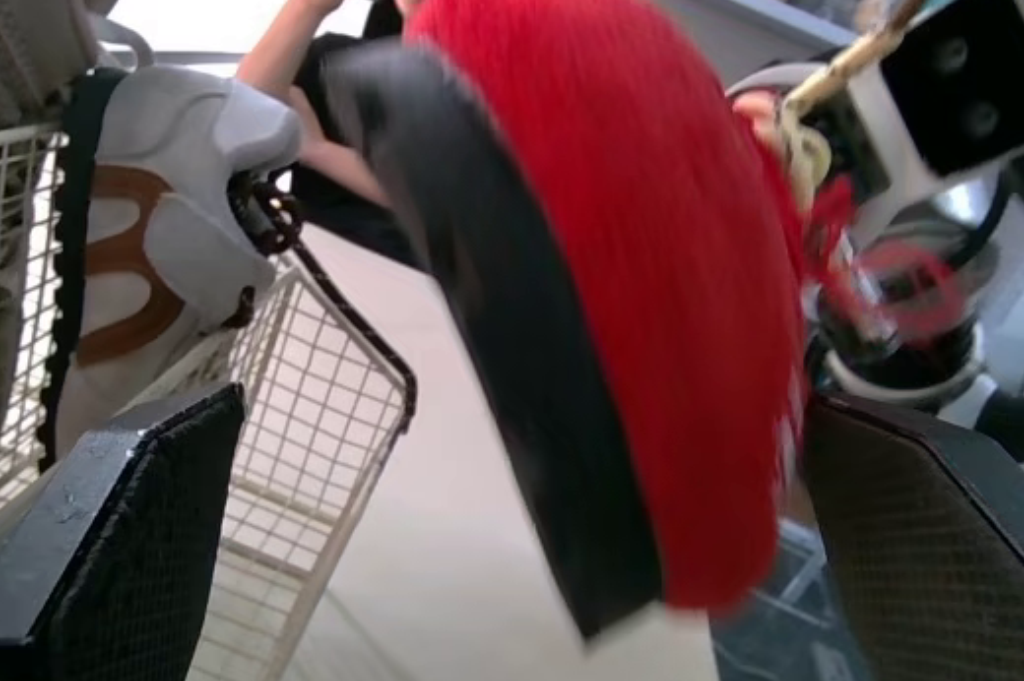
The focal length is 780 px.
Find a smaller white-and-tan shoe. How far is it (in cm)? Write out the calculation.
Location: (166, 211)
Opposite edges: (57, 259), (272, 281)
Apparent span = sqrt((272 - 57)**2 + (281 - 259)**2) = 216 px
Actual span ~ 6.5 cm
Depth = focal length * actual span / apparent span = 780 * 6.5 / 216 = 23.5 cm
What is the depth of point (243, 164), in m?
0.233
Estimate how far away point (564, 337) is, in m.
0.085
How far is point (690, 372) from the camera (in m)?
0.085
